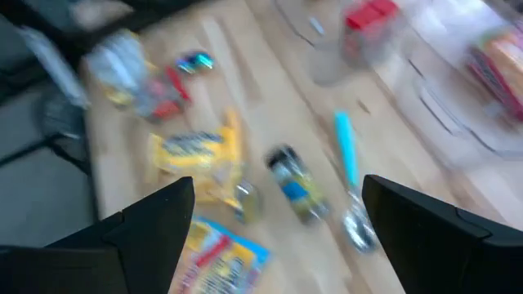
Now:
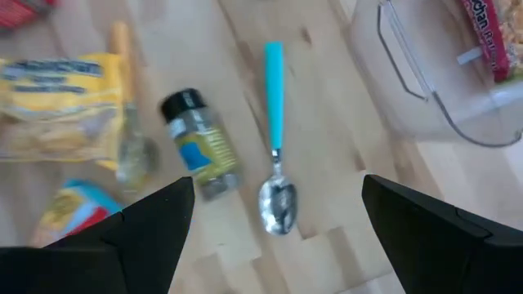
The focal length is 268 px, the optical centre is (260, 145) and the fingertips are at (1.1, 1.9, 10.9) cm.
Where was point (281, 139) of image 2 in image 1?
[356, 178]
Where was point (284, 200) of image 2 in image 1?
[365, 224]
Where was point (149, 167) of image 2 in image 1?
[256, 206]
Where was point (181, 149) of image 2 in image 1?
[285, 186]
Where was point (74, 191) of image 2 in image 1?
[205, 224]
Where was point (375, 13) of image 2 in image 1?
[411, 85]
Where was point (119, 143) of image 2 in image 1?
[238, 187]
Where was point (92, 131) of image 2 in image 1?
[220, 178]
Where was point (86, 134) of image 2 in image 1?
[216, 181]
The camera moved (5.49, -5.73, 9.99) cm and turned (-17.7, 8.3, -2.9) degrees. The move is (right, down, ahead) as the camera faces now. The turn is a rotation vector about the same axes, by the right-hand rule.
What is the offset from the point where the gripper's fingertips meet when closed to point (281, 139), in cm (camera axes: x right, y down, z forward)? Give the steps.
Same point in image 1: (356, 178)
Lens distortion: small
Corrected for the turn = (356, 178) rotated by (17.7, -8.3, 2.9) degrees = (315, 98)
Shift in y = 98 − 139 = -41 px
Pixels from centre = 98 − 145 = -47 px
Depth = (focal length × move down − pixels from centre × move ahead) ÷ shift = (268 × (-5.73) − (-47) × 9.99) ÷ (-41) = (-1535.64 − (-469.53)) ÷ (-41) = -1066.11 ÷ (-41) = 26.0 cm
Right of the camera = (x − centre x) × depth ÷ focal length = (281 − 260) × 26.0 ÷ 268 = 2.0 cm
Down from the camera = (y − centre y) × depth ÷ focal length = (139 − 145) × 26.0 ÷ 268 = -0.6 cm
From the fingertips = (right, down, depth) − fingertips = (2.0, -0.6, 26.0) − (1.1, 1.9, 10.9) = (0.9, -2.5, 15.1) cm
Would closing now pinch that exact spot? no
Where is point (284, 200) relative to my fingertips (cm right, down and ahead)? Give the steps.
Same point in image 1: (365, 224)
Lens distortion: small
Corrected for the turn = (365, 224) rotated by (17.7, -8.3, 2.9) degrees = (317, 141)
Shift in y = 141 − 200 = -59 px
Pixels from centre = 141 − 145 = -4 px
Depth = (focal length × move down − pixels from centre × move ahead) ÷ shift = (268 × (-5.73) − (-4) × 9.99) ÷ (-59) = (-1535.64 − (-39.96)) ÷ (-59) = -1495.68 ÷ (-59) = 25.4 cm
Right of the camera = (x − centre x) × depth ÷ focal length = (284 − 260) × 25.4 ÷ 268 = 2.3 cm
Down from the camera = (y − centre y) × depth ÷ focal length = (200 − 145) × 25.4 ÷ 268 = 5.2 cm
From the fingertips = (right, down, depth) − fingertips = (2.3, 5.2, 25.4) − (1.1, 1.9, 10.9) = (1.2, 3.3, 14.5) cm
Would closing now pinch that exact spot? no
